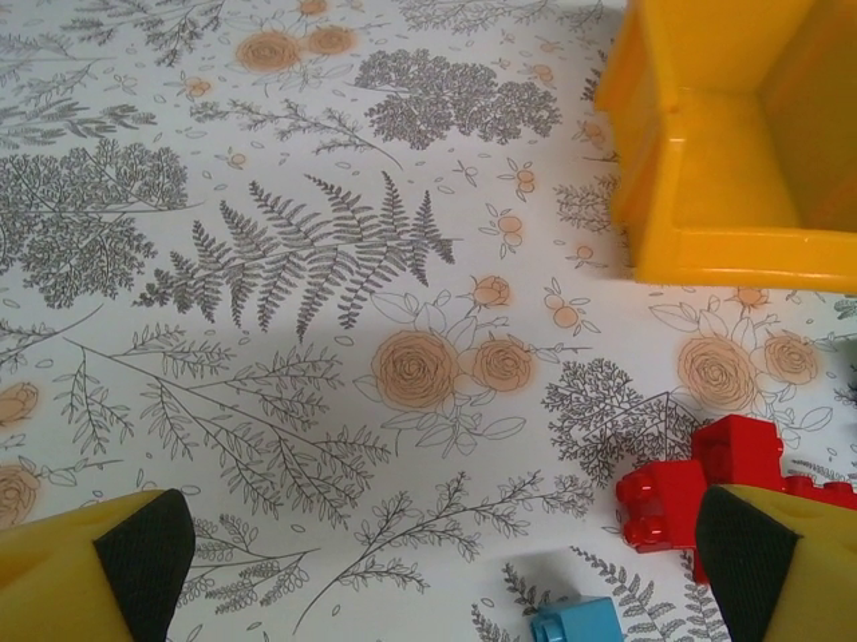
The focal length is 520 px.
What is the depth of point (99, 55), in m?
0.32
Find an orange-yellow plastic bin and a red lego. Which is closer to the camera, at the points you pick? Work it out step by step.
Orange-yellow plastic bin: pixel (727, 96), depth ~ 33.6 cm
Red lego: pixel (739, 448), depth ~ 20.4 cm
Compare the depths: 20.4 < 33.6
Answer: red lego
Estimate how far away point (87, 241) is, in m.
0.26
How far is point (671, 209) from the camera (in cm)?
22.5
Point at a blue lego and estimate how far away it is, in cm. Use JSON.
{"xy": [584, 621], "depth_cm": 17.3}
